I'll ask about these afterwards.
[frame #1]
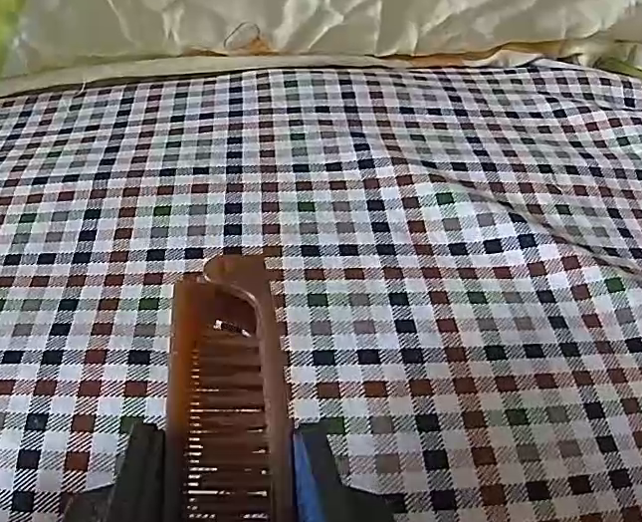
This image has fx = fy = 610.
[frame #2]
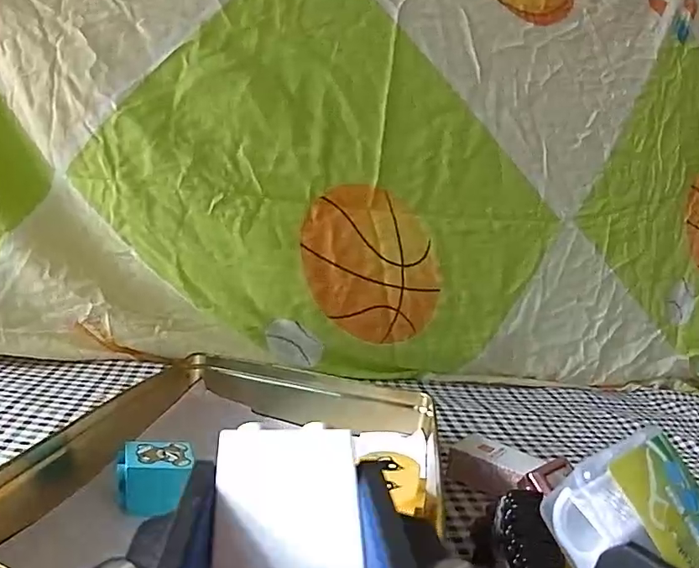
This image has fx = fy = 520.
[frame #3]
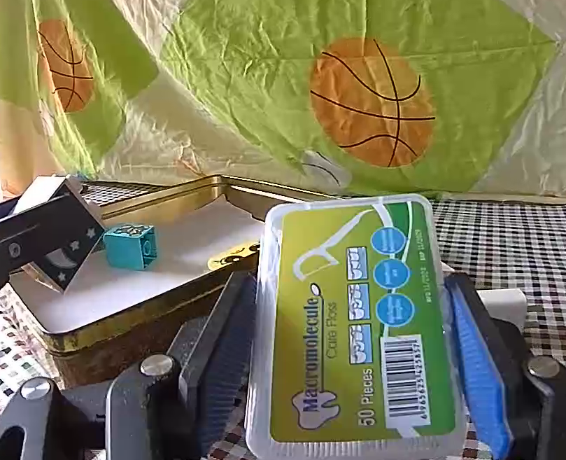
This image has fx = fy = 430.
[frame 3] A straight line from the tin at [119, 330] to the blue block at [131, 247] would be 15.8 cm long.
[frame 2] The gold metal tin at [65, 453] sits 23.3 cm from the camera.
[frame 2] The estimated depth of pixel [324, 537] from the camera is 9.7 cm.
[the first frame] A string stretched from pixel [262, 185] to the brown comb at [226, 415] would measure 13.8 cm.
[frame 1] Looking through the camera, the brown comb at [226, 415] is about 11.6 cm away.
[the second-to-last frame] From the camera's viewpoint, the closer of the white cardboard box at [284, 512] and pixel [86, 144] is the white cardboard box at [284, 512].
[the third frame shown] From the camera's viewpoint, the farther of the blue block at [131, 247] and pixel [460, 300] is the blue block at [131, 247].
